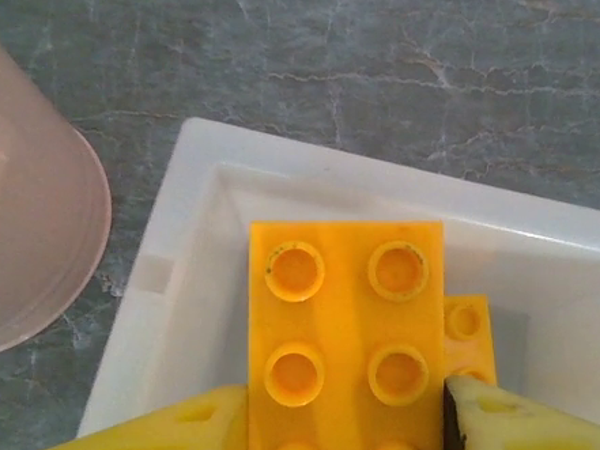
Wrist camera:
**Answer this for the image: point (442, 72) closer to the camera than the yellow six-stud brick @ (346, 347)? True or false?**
false

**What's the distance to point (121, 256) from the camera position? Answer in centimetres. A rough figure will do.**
19 cm

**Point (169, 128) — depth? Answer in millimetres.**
202 mm

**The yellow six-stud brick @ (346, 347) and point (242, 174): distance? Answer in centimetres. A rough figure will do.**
5 cm

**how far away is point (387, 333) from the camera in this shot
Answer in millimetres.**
83 mm

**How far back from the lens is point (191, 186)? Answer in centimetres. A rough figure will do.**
11 cm

